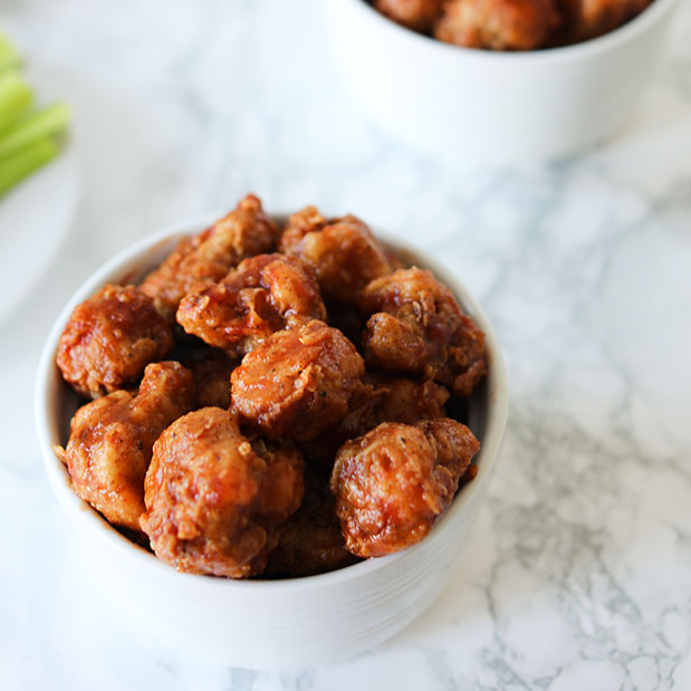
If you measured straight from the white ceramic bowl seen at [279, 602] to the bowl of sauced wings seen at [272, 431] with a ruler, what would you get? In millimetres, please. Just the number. 41
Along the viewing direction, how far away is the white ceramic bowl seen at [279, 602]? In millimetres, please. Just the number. 460
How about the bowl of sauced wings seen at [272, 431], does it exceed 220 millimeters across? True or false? False.
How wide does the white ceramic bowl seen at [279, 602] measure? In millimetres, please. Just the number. 114
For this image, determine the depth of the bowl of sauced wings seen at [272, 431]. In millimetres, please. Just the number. 472
